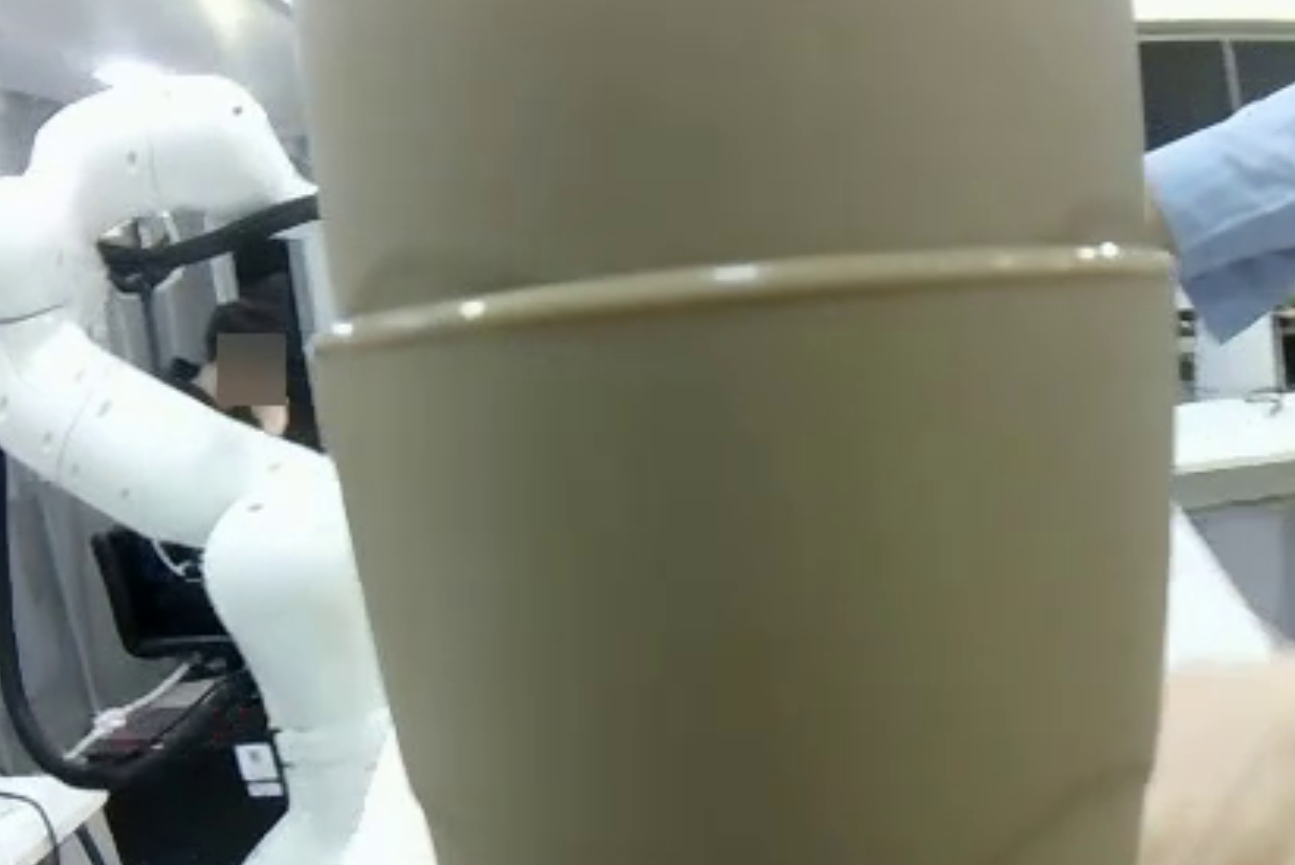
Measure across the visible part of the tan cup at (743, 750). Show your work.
Real size ≈ 5.6 cm
Edge pixels: (408, 765), (1152, 732)
Size in pixels = sqrt((1152 - 408)^2 + (765 - 732)^2) = 745 px
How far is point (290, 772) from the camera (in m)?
0.853
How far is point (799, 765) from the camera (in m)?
0.066
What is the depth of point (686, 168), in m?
0.059
